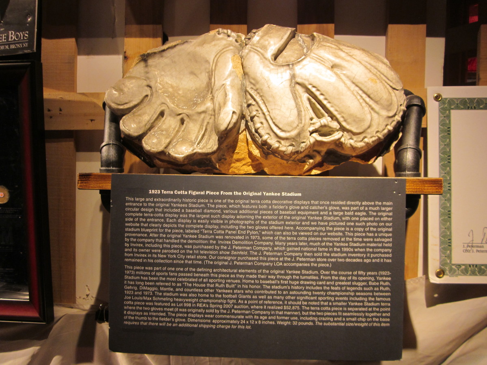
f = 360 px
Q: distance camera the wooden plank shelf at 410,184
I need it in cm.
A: 69.7 cm
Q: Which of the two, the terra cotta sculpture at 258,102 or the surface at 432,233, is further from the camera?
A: The surface at 432,233
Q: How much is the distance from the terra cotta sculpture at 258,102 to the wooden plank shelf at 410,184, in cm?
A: 33.8 cm
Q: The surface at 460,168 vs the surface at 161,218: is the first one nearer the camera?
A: No
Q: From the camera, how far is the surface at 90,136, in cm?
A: 103.6 cm
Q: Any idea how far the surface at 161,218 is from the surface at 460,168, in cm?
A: 75.6 cm
